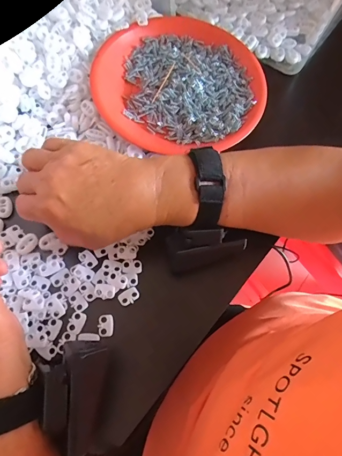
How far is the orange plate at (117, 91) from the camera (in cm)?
38.6
